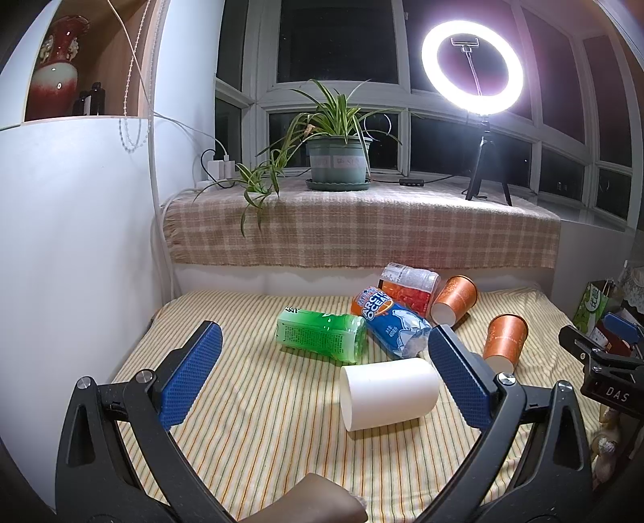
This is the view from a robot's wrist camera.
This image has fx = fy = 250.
which one is more distant the green bottle at <320, 334> or the striped cloth at <262, 423>
[A] the green bottle
[B] the striped cloth
-> A
Tell me the distance from the viewpoint to the spot at <254, 283>.
[A] 50.4 centimetres
[B] 14.4 centimetres
[C] 27.0 centimetres
-> A
From this vantage point, how far off is the white cup at <389, 394>?
[A] 11.4 centimetres
[B] 20.4 centimetres
-> B
i need the depth for the spot at <528, 299>
[A] 41.5 centimetres
[B] 65.9 centimetres
[C] 26.1 centimetres
-> A
Let me know the depth of the spot at <336, 361>.
[A] 57.1 centimetres
[B] 98.9 centimetres
[C] 19.0 centimetres
[D] 33.0 centimetres
-> D
What is the distance between the camera and the spot at <361, 280>?
[A] 172.7 centimetres
[B] 26.0 centimetres
[C] 48.9 centimetres
[D] 91.9 centimetres
-> C
Pick the farther one: the blue bottle at <397, 328> or the spot at <233, 401>.
[A] the blue bottle at <397, 328>
[B] the spot at <233, 401>
-> A
